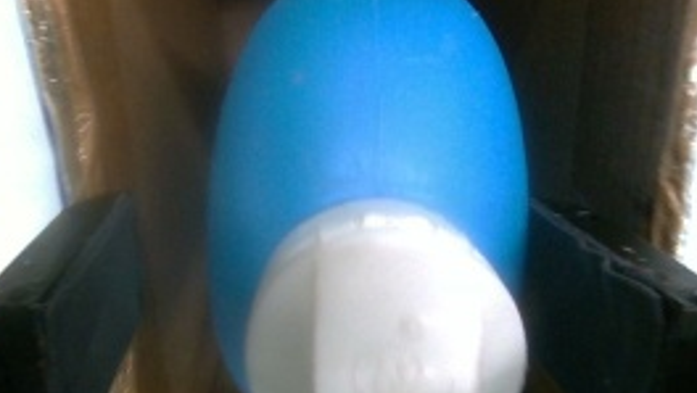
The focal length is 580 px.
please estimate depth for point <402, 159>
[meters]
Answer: Looks like 0.071m.
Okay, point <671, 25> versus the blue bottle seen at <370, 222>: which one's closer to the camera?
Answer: Closer: the blue bottle seen at <370, 222>
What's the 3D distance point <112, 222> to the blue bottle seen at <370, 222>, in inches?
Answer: ~1.6in
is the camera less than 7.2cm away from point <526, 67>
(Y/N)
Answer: N
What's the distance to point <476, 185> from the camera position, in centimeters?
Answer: Point <476, 185> sits about 7.6cm away.
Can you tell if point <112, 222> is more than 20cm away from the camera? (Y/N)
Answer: N
